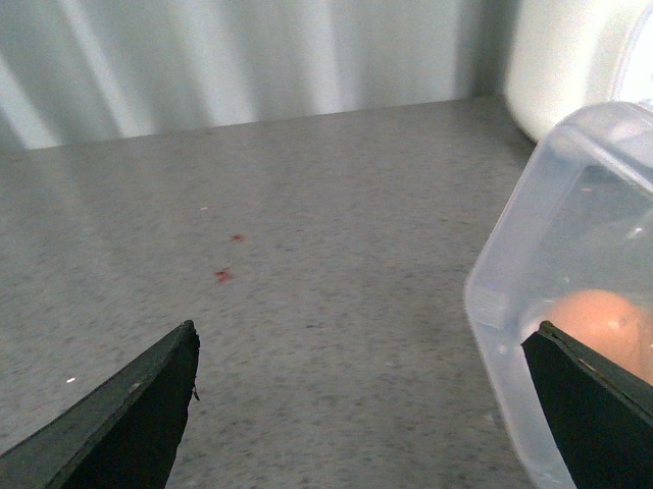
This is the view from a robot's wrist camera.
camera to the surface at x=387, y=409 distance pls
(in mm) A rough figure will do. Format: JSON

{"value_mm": 196}

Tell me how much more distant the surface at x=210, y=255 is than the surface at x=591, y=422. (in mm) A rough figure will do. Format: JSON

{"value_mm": 249}

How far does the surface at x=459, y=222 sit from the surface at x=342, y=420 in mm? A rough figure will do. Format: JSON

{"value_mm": 188}

